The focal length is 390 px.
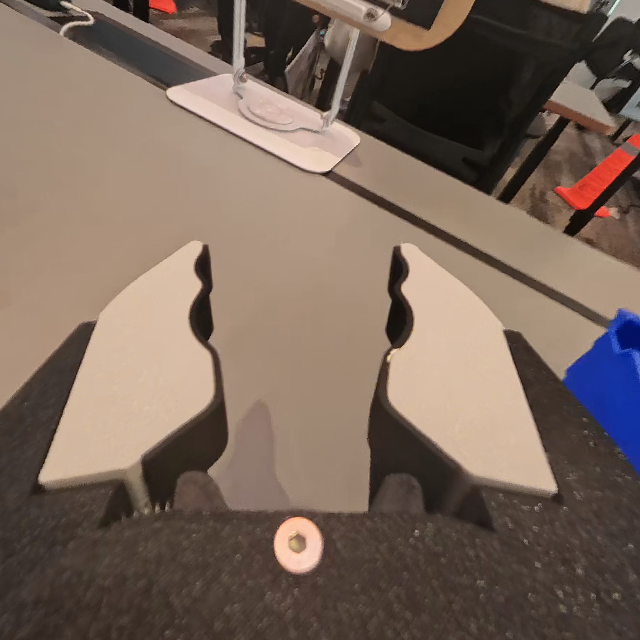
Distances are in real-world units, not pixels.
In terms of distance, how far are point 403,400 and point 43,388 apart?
68mm

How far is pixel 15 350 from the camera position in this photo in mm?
204

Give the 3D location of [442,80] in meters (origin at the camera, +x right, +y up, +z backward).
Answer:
(0.324, 0.653, -0.993)

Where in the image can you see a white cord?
[90, 17]

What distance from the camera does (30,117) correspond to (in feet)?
1.072

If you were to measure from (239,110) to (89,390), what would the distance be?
0.487 meters

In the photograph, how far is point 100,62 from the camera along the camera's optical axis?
0.439 m

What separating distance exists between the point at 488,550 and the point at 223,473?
172 mm

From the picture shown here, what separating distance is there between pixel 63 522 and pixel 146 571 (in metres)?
0.017

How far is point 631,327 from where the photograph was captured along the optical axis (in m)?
0.231

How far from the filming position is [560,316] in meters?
0.400

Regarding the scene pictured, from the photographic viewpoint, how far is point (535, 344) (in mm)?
359

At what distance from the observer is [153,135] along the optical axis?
14.73 inches

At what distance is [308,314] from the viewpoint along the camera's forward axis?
0.290 m

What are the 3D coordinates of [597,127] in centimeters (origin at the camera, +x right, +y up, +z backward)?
(91.7, 65.4, -128.0)
